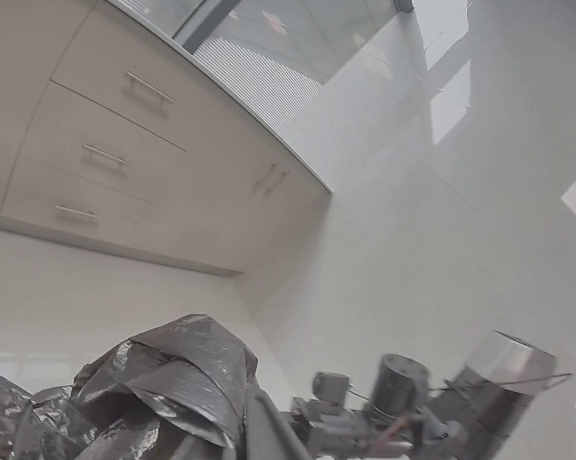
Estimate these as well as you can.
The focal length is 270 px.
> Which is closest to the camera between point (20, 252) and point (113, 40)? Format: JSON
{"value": "point (113, 40)"}
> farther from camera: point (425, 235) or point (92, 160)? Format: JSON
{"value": "point (425, 235)"}
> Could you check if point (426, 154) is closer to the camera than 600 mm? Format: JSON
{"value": false}
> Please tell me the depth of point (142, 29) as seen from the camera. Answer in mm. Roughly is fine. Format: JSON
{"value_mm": 481}
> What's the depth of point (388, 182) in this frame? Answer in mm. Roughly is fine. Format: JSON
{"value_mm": 1279}
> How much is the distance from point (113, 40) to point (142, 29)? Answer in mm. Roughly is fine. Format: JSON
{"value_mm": 73}
